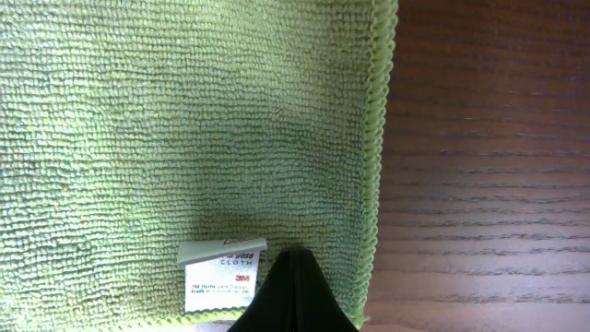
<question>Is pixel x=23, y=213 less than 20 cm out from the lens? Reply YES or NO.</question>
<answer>YES</answer>
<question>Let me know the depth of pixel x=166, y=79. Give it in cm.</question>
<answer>It's about 8 cm away.</answer>
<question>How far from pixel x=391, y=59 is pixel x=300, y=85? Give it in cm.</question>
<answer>3 cm or so.</answer>
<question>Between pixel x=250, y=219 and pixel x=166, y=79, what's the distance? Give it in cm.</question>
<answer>Roughly 4 cm in a straight line.</answer>
